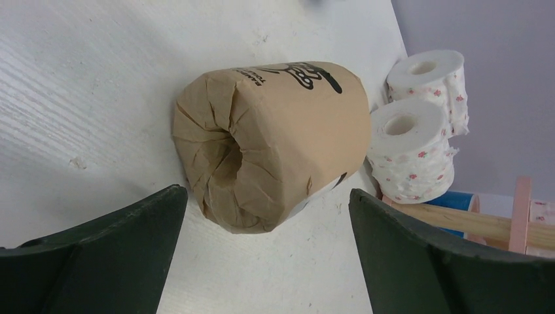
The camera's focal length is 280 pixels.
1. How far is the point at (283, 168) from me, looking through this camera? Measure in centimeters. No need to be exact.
15
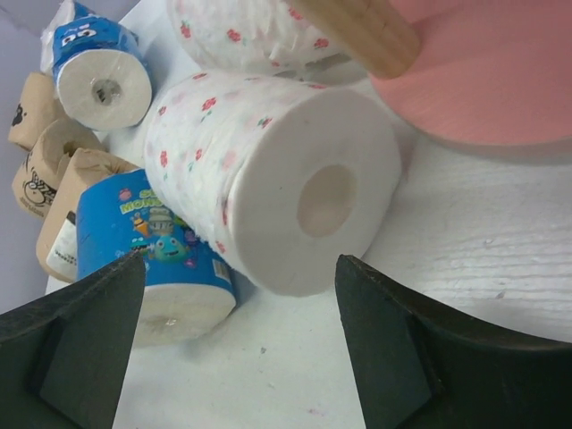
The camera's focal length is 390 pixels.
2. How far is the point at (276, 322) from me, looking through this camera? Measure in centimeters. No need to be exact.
27
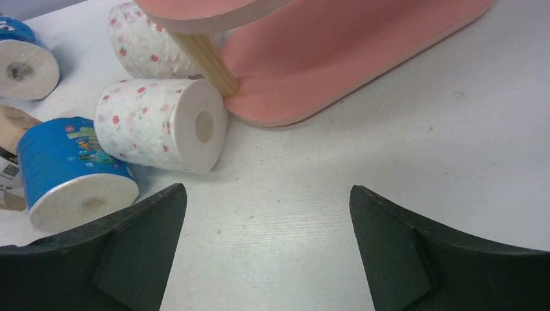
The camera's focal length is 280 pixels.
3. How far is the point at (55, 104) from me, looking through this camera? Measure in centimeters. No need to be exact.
50
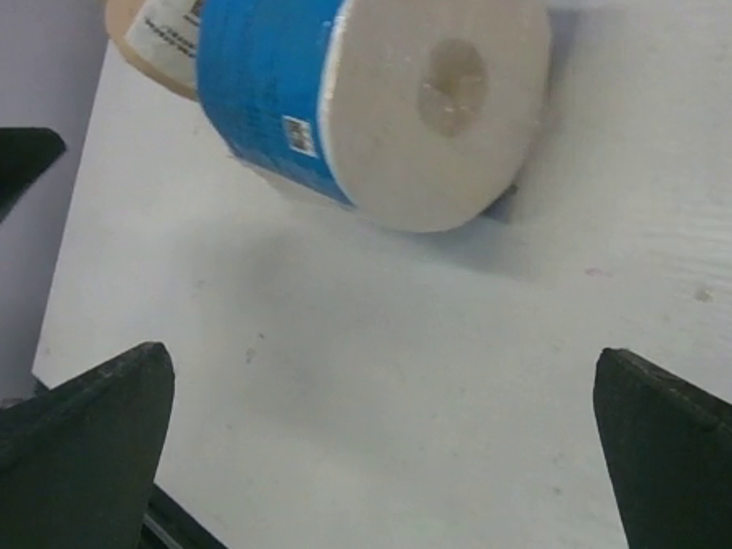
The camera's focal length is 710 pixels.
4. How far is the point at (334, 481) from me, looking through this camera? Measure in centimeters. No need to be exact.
35
